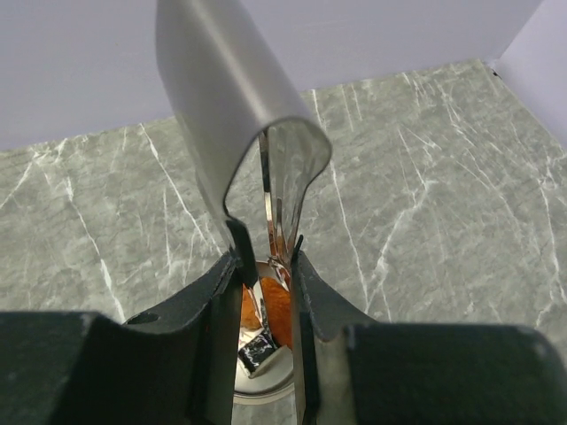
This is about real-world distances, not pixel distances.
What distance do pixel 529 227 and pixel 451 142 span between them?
0.149m

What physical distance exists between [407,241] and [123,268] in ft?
1.013

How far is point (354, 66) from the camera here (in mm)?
499

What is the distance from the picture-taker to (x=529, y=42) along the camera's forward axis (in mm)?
569

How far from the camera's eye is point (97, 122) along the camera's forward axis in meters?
0.407

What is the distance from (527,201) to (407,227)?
0.187 metres

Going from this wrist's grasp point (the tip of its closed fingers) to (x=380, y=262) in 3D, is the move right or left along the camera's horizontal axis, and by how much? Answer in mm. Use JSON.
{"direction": "right", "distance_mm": 114}

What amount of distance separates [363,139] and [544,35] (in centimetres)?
36.6

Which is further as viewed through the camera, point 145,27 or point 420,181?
point 420,181

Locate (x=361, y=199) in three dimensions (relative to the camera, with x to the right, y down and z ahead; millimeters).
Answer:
(95, -18, 419)

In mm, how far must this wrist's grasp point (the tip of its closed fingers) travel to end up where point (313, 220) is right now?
250

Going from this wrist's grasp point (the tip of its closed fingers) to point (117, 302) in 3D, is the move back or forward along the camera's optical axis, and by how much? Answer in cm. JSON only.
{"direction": "forward", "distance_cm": 17.5}

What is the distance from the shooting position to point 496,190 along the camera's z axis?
456mm

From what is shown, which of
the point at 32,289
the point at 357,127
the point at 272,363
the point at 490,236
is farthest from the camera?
the point at 357,127

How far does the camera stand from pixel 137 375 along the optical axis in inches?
1.91

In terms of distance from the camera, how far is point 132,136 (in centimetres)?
41.8

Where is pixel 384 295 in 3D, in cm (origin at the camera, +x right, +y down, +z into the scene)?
(10.8, 8.5, 36.5)

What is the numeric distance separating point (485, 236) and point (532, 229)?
7.1 centimetres

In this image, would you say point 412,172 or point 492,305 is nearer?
point 492,305

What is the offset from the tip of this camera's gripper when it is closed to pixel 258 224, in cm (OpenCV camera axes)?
(-2.1, -0.7, 23.5)

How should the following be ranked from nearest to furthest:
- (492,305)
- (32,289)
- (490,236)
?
(32,289)
(492,305)
(490,236)

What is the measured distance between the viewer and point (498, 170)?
18.69 inches

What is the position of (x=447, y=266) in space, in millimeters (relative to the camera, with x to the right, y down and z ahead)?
(188, 59, 391)

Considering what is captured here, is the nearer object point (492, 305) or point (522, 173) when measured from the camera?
point (492, 305)

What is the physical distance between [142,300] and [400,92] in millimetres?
456

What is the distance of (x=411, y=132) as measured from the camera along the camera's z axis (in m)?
0.487

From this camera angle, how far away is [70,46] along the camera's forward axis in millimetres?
329
